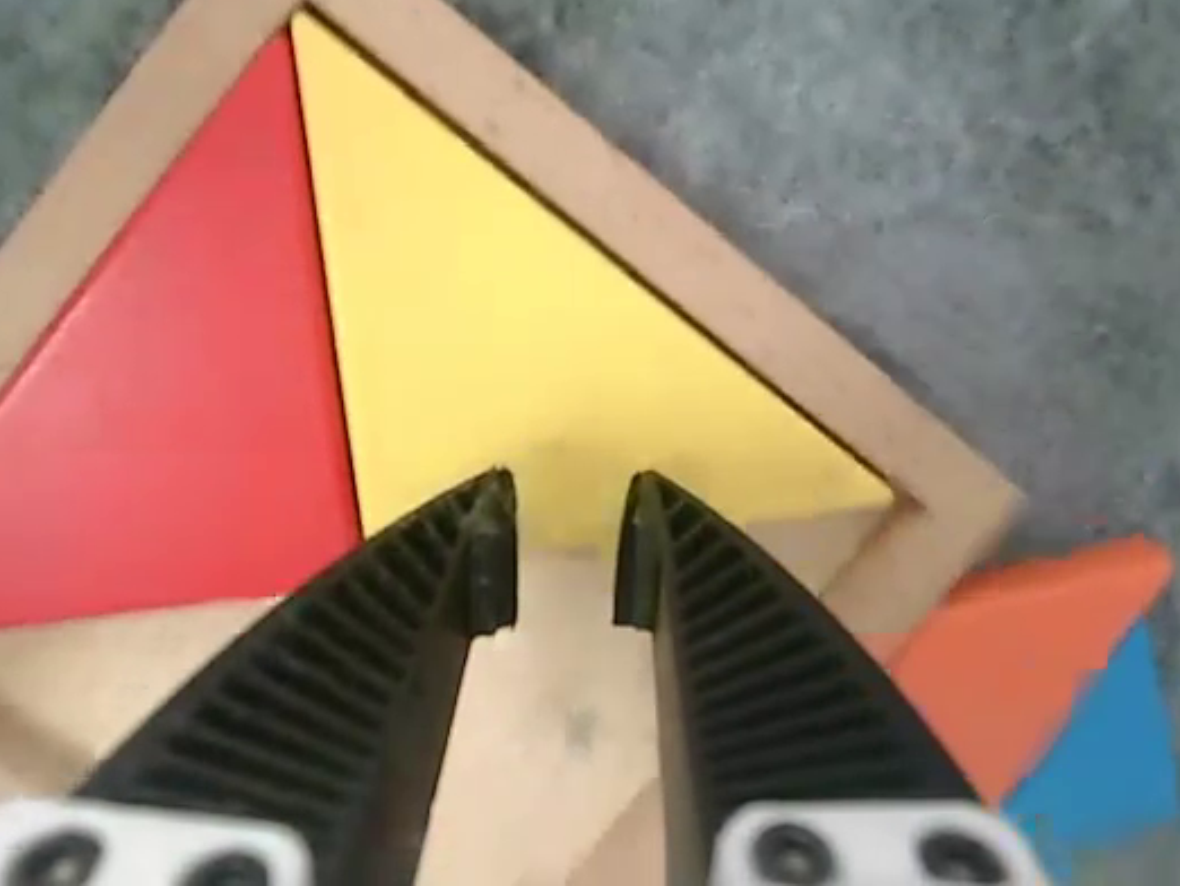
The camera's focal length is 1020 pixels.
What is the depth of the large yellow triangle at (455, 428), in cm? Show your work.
Real span: about 4.5 cm
Edge pixels: (372, 530), (600, 252)
Apparent span = sqrt((600 - 372)^2 + (530 - 252)^2) = 360 px
Distance from the camera = focal length * real span / apparent span = 1020 * 4.5 / 360 = 12.8 cm
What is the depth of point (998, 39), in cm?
13.4
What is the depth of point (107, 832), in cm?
7.1
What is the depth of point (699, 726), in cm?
8.6
